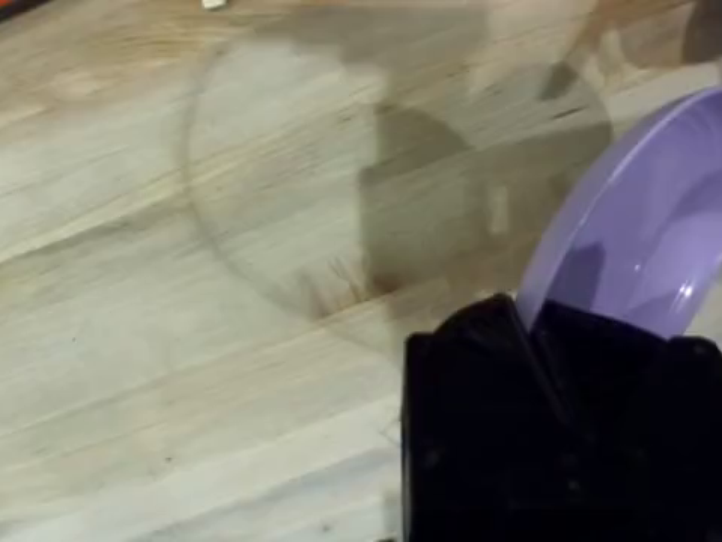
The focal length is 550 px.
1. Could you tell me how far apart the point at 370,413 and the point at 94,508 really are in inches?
10.6
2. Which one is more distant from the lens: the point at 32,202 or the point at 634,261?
point at 32,202
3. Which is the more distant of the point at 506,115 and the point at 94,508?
point at 94,508
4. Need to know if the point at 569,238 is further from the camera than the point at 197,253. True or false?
false
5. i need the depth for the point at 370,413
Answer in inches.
19.6
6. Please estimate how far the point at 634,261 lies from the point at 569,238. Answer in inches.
2.9
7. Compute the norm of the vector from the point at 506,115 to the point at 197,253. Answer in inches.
10.8
